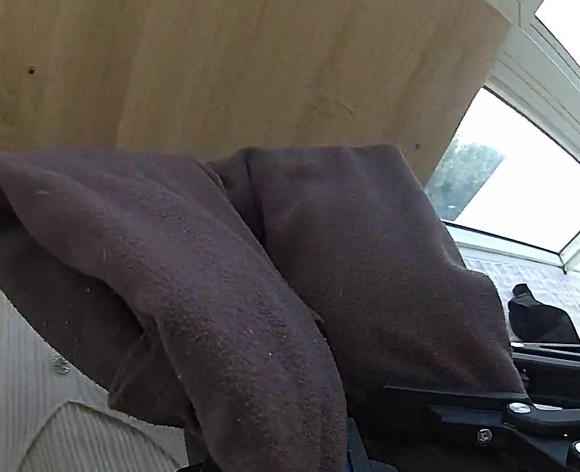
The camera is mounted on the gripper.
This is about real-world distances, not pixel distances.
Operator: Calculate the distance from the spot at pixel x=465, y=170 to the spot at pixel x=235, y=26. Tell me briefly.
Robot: approx 52.2 centimeters
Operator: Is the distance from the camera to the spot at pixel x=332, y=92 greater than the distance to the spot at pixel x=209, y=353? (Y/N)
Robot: Y.
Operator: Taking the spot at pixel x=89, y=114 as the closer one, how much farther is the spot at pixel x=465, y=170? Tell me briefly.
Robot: The spot at pixel x=465, y=170 sits 38.0 centimeters further back.
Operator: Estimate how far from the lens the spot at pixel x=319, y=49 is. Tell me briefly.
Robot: Close to 34.8 centimeters.
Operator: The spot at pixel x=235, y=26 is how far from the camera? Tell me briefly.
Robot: The camera is 30.8 centimeters from the spot at pixel x=235, y=26.
